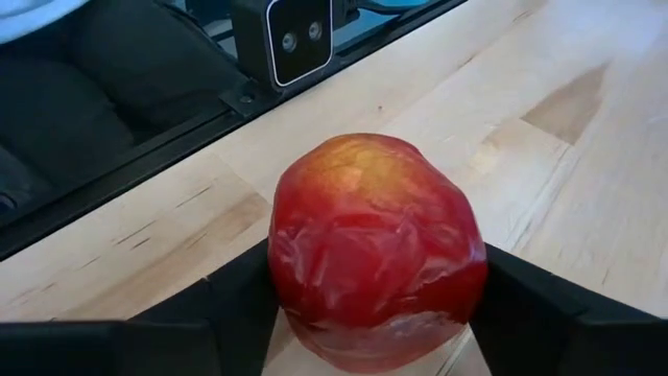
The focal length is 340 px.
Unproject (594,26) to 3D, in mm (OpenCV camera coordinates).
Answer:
(219, -141, 291)

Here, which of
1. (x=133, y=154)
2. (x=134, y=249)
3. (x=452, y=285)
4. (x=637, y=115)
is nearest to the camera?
(x=452, y=285)

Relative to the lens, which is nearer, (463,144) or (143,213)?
(143,213)

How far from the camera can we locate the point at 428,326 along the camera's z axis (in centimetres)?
8.0

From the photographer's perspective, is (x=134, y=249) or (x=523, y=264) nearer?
(x=523, y=264)

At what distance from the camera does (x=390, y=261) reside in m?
0.073

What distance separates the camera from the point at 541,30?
0.278 metres

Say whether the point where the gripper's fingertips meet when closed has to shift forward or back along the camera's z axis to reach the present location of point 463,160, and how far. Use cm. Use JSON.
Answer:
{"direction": "forward", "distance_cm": 6.4}

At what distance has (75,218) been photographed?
0.138 meters

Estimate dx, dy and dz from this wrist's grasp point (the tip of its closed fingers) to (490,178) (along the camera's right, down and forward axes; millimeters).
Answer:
(62, -24, 57)

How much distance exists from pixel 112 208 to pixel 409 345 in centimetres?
13.2

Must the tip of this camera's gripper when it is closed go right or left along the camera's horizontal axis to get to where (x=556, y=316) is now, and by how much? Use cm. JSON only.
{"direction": "right", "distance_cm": 2.9}

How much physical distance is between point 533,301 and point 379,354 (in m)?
0.038

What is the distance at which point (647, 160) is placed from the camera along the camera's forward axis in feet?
0.599

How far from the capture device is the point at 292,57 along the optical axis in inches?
6.97

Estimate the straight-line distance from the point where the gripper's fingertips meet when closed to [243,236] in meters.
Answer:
0.057

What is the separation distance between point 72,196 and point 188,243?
57 millimetres

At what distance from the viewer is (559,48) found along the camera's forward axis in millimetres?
259

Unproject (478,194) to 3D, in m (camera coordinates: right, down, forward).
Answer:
(0.064, 0.003, 0.159)

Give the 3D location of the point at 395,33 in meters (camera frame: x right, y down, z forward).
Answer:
(0.040, -0.116, 0.252)

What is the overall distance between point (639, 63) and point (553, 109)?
0.114m

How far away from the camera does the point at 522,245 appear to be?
0.142 m

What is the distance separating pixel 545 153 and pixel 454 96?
0.061 metres

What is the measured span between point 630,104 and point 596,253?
135mm

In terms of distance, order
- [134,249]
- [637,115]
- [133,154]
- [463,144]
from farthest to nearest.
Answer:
1. [637,115]
2. [463,144]
3. [133,154]
4. [134,249]

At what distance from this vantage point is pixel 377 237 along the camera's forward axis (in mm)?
75

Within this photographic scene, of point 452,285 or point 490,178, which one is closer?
point 452,285
